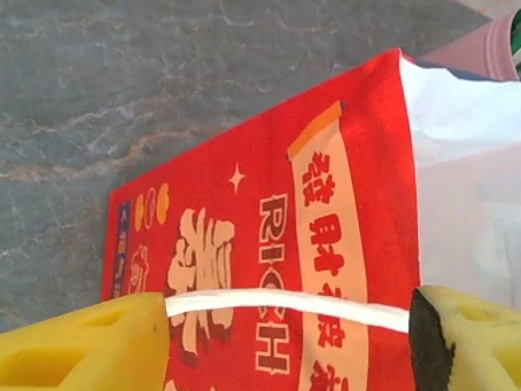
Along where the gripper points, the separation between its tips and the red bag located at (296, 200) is 76mm.
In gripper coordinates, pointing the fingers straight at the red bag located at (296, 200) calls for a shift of 3mm right and 27mm down.
